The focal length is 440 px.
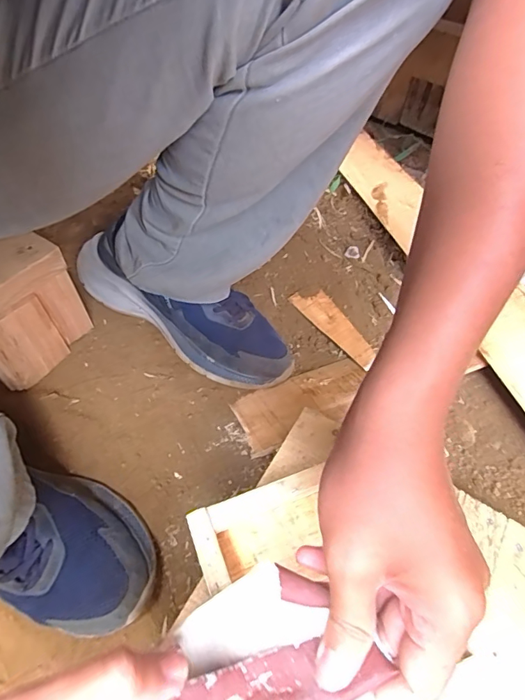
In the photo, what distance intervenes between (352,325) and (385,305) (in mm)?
68

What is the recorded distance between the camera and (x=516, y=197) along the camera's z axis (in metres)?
0.19

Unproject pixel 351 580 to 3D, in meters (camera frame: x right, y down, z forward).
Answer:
(0.039, 0.100, 0.198)

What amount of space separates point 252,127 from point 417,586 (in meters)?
0.26

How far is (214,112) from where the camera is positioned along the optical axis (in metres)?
0.28

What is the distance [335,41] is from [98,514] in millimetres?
385

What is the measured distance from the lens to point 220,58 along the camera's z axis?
227mm

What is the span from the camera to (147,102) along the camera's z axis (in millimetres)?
259

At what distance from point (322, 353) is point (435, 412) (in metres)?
0.38

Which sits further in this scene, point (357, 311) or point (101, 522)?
point (357, 311)

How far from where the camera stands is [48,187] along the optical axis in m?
0.33

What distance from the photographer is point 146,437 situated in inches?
17.84

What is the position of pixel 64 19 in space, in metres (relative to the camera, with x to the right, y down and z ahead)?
(-0.110, -0.185, 0.241)

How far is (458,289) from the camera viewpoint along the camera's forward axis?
19.6 cm

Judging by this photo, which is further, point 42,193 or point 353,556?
point 42,193

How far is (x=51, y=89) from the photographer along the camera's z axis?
267 millimetres

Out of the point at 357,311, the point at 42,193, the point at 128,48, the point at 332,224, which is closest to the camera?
the point at 128,48

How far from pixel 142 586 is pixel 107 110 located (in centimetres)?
34.9

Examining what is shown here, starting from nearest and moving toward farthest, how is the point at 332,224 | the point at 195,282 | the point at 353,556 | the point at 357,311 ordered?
the point at 353,556, the point at 195,282, the point at 357,311, the point at 332,224

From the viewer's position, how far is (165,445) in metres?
0.45

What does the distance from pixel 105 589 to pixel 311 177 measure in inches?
14.54

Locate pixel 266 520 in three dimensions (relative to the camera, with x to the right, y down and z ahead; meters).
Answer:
(0.003, 0.124, 0.329)
